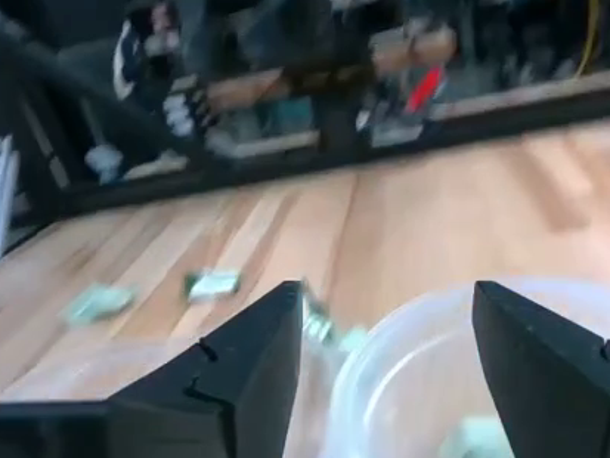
<question>Can you tell how much farther the camera is from the spot at pixel (x=98, y=303) than from the spot at pixel (x=492, y=386), in mm?</question>
<answer>262</answer>
<question>Measured from the camera, is the spot at pixel (x=291, y=151) farther than the spot at pixel (x=468, y=300)? Write 1 for yes and 0 for no.</question>
<answer>1</answer>
<question>From the camera's point of view, how much farther is the spot at pixel (x=183, y=284) than the spot at pixel (x=226, y=436), in mm?</question>
<answer>280</answer>
<question>The spot at pixel (x=98, y=303) from the spot at pixel (x=183, y=284), distance, in mm?</question>
<answer>67</answer>
<question>What's the spatial distance between the spot at pixel (x=226, y=436) and the spot at pixel (x=214, y=260), in mm?</question>
<answer>331</answer>
